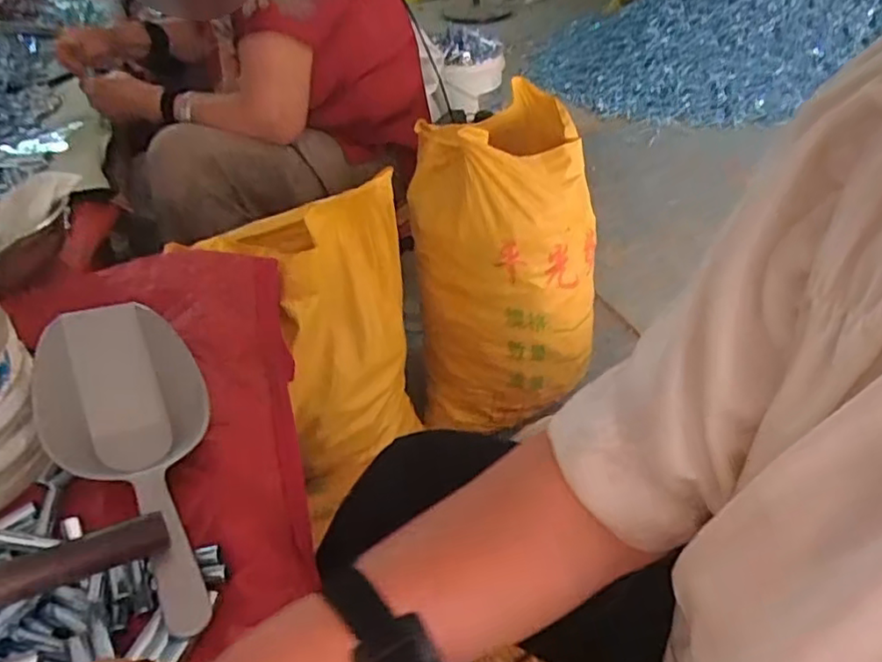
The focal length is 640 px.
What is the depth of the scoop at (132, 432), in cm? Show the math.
Endpoints: (126, 302), (182, 639)
Real span ≈ 24.8 cm
Apparent span = √((182 - 126)² + (639 - 302)²) = 342 px
Distance from the camera = focal length · real span / apparent span = 640 · 24.8 / 342 = 46.4 cm
